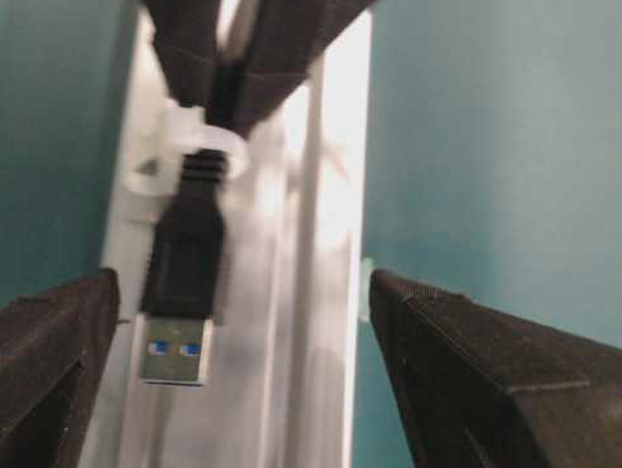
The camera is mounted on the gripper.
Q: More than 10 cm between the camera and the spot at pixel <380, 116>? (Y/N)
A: Y.
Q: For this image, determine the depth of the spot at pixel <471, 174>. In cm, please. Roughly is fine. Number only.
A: 23
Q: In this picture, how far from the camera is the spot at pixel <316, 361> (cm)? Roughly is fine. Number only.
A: 19
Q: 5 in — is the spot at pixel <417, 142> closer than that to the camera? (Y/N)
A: N.
